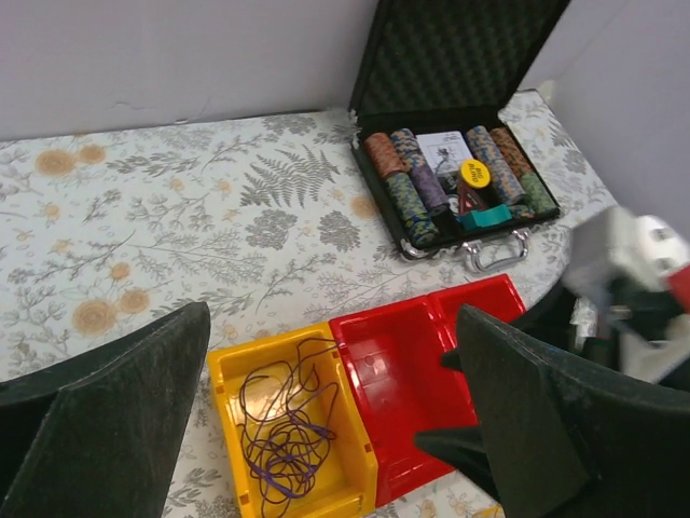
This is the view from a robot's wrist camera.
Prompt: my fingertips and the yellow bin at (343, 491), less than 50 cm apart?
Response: yes

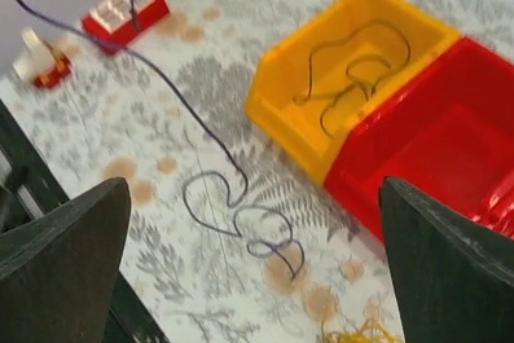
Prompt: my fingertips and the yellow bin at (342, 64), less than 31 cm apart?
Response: no

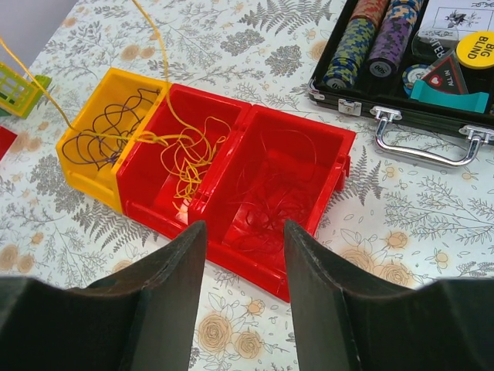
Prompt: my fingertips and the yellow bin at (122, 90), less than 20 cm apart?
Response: no

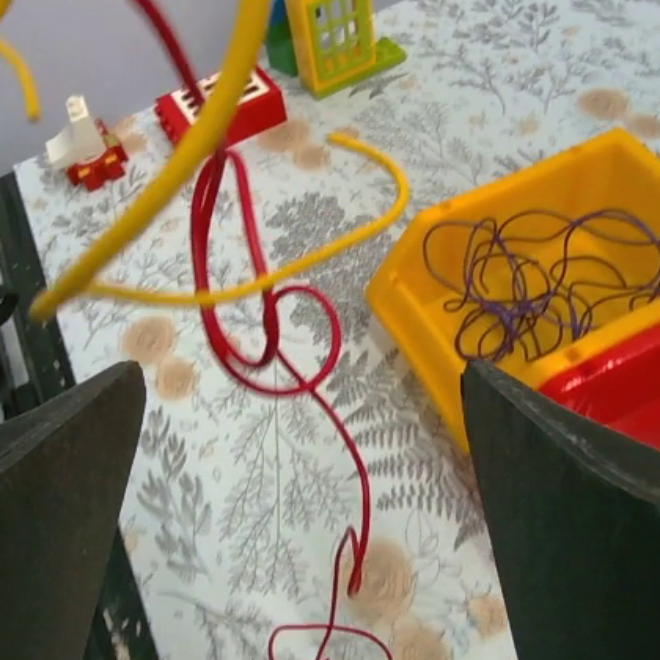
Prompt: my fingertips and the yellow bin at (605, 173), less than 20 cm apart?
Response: no

